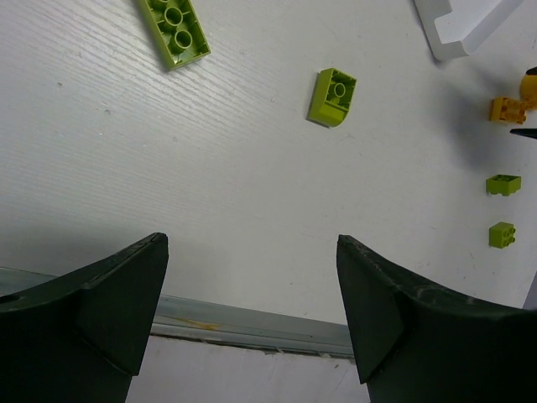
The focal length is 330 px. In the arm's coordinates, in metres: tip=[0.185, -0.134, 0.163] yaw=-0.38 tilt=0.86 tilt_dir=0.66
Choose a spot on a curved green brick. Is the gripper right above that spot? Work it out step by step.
Curved green brick: at (333, 96)
Going straight down, the gripper lands at: (166, 197)
Offset right in the picture ~ 0.156 m
Offset up in the picture ~ 0.090 m
Picture right, in the arm's axes = (cos(yaw), sin(yaw)) = (cos(-0.38), sin(-0.38)) = (0.929, -0.371)
Picture up, in the arm's axes = (-sin(yaw), cos(yaw)) = (0.371, 0.929)
Move = offset right * picture right + offset up * picture up = 0.156 * (0.929, -0.371) + 0.090 * (0.371, 0.929) = (0.178, 0.026) m
Goal = tip + move = (0.185, -0.134) + (0.178, 0.026) = (0.363, -0.108) m
Length of the move = sqrt(0.178**2 + 0.026**2) = 0.180 m
Lined up (within 0.02 m)? 0.180 >= 0.02, so no
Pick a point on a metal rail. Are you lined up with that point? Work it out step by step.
Metal rail: at (252, 323)
Going straight down, the gripper lands at: (166, 197)
Offset right in the picture ~ 0.083 m
Offset up in the picture ~ -0.142 m
Picture right, in the arm's axes = (cos(yaw), sin(yaw)) = (cos(-0.38), sin(-0.38)) = (0.929, -0.371)
Picture up, in the arm's axes = (-sin(yaw), cos(yaw)) = (0.371, 0.929)
Move = offset right * picture right + offset up * picture up = 0.083 * (0.929, -0.371) + (-0.142) * (0.371, 0.929) = (0.024, -0.163) m
Goal = tip + move = (0.185, -0.134) + (0.024, -0.163) = (0.209, -0.297) m
Length of the move = sqrt(0.024**2 + (-0.163)**2) = 0.165 m
Lined up (within 0.02 m)? 0.165 >= 0.02, so no
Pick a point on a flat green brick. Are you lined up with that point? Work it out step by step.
Flat green brick: at (174, 29)
Going straight down, the gripper lands at: (166, 197)
Offset right in the picture ~ 0.007 m
Offset up in the picture ~ 0.129 m
Picture right, in the arm's axes = (cos(yaw), sin(yaw)) = (cos(-0.38), sin(-0.38)) = (0.929, -0.371)
Picture up, in the arm's axes = (-sin(yaw), cos(yaw)) = (0.371, 0.929)
Move = offset right * picture right + offset up * picture up = 0.007 * (0.929, -0.371) + 0.129 * (0.371, 0.929) = (0.054, 0.117) m
Goal = tip + move = (0.185, -0.134) + (0.054, 0.117) = (0.239, -0.017) m
Length of the move = sqrt(0.054**2 + 0.117**2) = 0.129 m
Lined up (within 0.02 m)? 0.129 >= 0.02, so no
